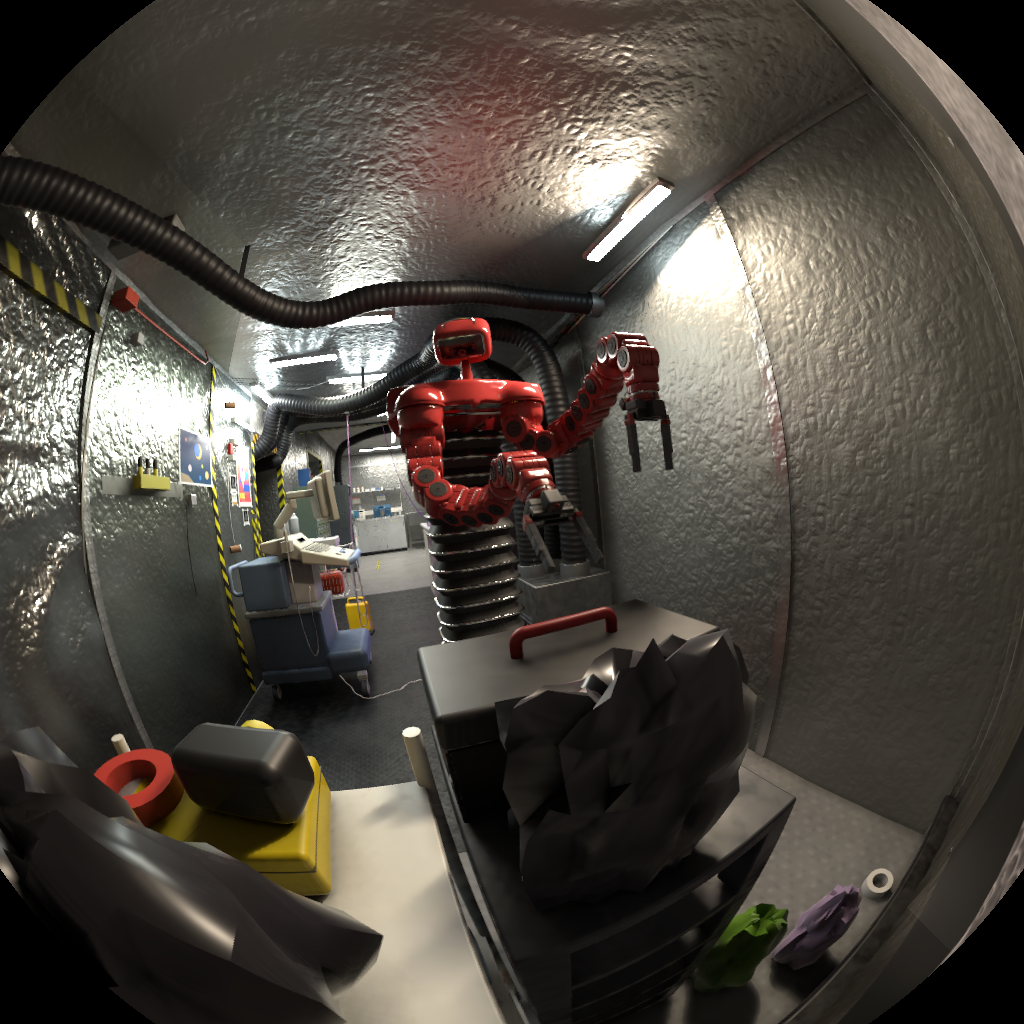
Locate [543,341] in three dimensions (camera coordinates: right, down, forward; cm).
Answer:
(17.9, -96.9, 198.5)

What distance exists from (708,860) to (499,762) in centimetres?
21.2

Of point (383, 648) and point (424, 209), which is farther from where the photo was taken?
point (383, 648)

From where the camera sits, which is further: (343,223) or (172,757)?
(343,223)

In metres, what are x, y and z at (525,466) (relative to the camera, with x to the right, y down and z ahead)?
(0.027, -0.089, 0.735)

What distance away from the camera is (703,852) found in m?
0.195

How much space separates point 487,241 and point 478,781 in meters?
1.753

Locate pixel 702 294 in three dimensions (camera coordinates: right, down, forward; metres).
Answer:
(0.731, -0.834, 1.148)

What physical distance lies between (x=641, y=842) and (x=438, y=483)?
3.171ft

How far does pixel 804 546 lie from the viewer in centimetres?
93.3

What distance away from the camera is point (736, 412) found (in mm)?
1138

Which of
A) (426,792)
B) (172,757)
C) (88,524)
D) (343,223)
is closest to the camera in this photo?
(172,757)

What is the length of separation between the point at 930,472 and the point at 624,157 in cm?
130.7

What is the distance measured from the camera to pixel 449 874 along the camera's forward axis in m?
0.169

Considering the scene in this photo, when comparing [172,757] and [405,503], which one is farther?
[405,503]

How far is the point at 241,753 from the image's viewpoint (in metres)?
0.159

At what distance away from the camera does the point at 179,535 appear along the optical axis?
1381 millimetres

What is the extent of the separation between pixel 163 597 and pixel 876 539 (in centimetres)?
264.1

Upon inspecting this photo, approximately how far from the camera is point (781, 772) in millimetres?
905

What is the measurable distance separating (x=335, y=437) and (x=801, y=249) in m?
7.093

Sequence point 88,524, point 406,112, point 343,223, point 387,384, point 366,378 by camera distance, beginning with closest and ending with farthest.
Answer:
point 406,112 < point 88,524 < point 343,223 < point 387,384 < point 366,378

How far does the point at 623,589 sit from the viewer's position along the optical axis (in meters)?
1.977

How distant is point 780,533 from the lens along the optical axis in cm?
101.4
